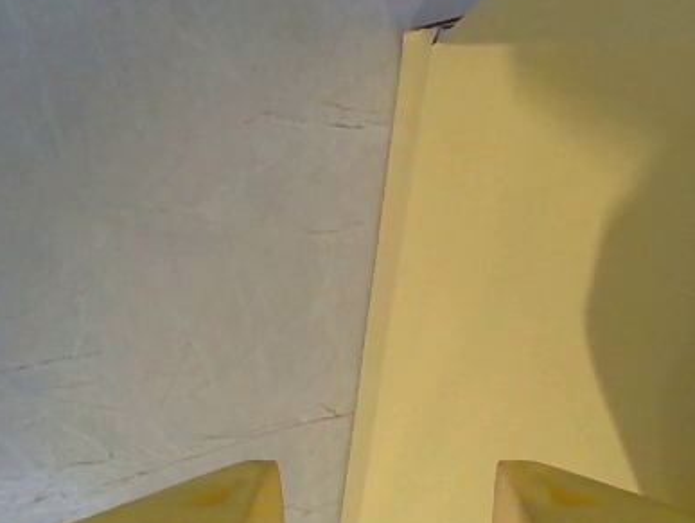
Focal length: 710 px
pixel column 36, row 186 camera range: 0.14 m
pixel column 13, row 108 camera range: 0.14 m
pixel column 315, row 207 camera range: 0.18 m
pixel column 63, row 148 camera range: 0.14 m
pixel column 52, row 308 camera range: 0.15 m
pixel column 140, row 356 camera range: 0.16 m
